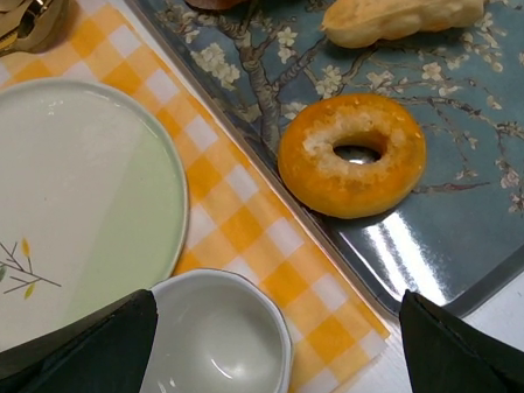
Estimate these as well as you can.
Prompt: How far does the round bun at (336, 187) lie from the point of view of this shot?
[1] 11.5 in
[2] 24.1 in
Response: [1]

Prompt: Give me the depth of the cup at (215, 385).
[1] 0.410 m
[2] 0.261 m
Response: [2]

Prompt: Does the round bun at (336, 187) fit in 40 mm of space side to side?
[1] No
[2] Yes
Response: [1]

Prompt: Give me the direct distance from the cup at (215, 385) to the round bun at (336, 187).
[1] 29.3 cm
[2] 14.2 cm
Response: [2]

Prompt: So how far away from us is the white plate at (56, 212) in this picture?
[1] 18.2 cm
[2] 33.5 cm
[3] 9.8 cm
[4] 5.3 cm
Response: [2]

